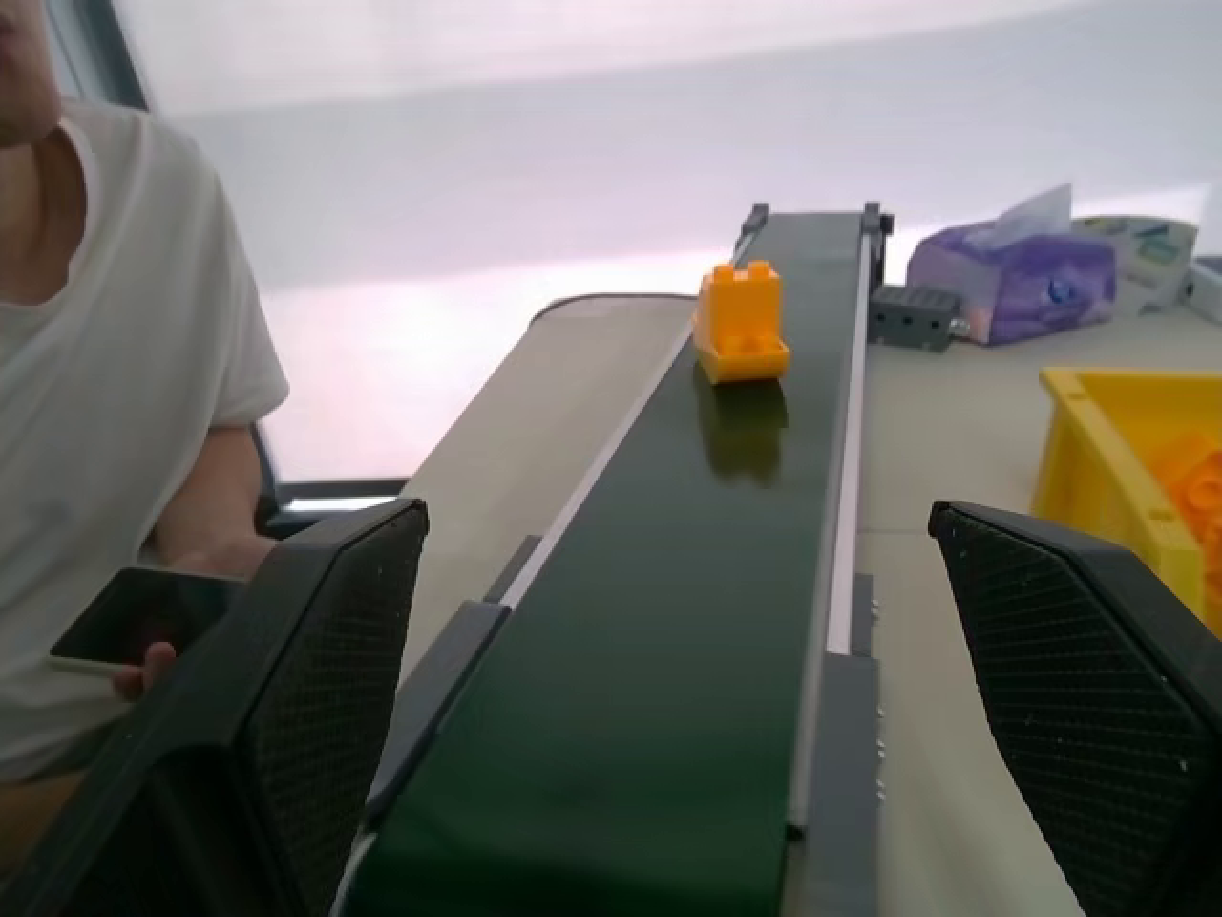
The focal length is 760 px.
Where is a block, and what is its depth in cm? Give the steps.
Position in the image: (736, 325)
Edges: (694, 326), (780, 318)
Size in the image = √((780 − 694)² + (326 − 318)²) = 86 px
Physical size ≈ 3.9 cm
Distance = focal length × physical size / size in the image = 760 × 3.9 / 86 = 34.5 cm
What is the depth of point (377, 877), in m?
0.138
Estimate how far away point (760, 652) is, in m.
0.179
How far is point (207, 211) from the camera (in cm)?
61.3
